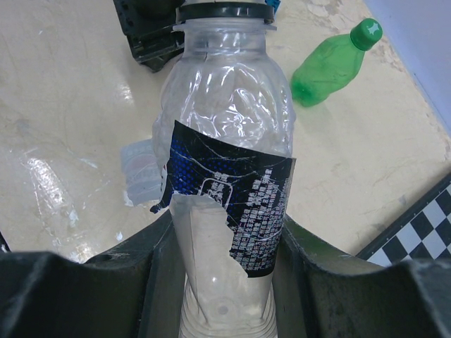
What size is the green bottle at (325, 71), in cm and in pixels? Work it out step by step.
Actual size ≈ 15.7 cm
Edges: (296, 101), (376, 21)
Size in the image = √((376 - 296)² + (101 - 21)²) = 113 px
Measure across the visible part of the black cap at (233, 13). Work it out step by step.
Actual size ≈ 2.8 cm
Edges: (176, 13), (273, 13)
Size in the image = 273 - 176 = 97 px
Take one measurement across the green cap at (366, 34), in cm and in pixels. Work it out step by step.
Actual size ≈ 2.8 cm
Edges: (358, 25), (374, 43)
Size in the image = √((374 - 358)² + (43 - 25)²) = 24 px
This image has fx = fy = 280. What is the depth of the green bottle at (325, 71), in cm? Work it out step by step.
Depth = focal length · actual size / size in the image = 280 · 15.7 / 113 = 38.9 cm
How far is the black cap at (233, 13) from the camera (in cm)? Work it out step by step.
Depth = focal length · actual size / size in the image = 280 · 2.8 / 97 = 8.1 cm
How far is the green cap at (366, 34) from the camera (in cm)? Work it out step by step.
Depth = focal length · actual size / size in the image = 280 · 2.8 / 24 = 32.7 cm
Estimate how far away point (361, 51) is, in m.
0.328
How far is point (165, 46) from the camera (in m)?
0.315
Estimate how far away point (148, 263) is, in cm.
7.2
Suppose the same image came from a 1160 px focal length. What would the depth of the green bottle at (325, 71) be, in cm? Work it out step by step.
Depth = focal length · actual size / size in the image = 1160 · 15.7 / 113 = 161.2 cm
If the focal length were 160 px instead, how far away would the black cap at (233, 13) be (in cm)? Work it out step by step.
Depth = focal length · actual size / size in the image = 160 · 2.8 / 97 = 4.6 cm
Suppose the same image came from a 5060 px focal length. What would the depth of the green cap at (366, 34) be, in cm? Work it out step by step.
Depth = focal length · actual size / size in the image = 5060 · 2.8 / 24 = 590.3 cm
